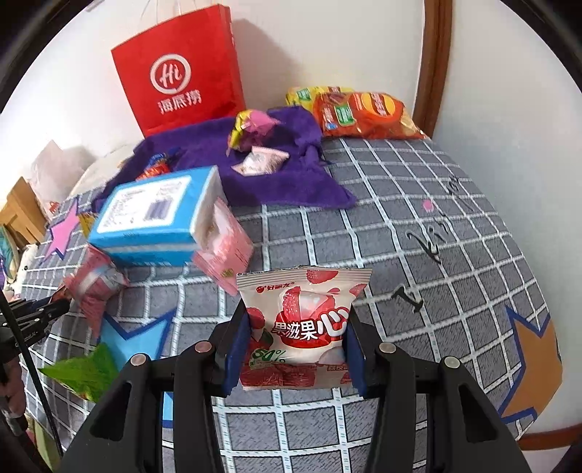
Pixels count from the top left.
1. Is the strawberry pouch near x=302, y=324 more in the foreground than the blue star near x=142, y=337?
Yes
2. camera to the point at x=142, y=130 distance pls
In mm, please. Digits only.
350
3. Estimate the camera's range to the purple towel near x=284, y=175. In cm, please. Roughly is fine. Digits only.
23
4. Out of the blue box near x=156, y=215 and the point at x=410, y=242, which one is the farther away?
point at x=410, y=242
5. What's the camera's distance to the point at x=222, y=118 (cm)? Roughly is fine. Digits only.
35
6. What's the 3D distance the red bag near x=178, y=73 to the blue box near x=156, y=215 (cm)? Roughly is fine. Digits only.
31
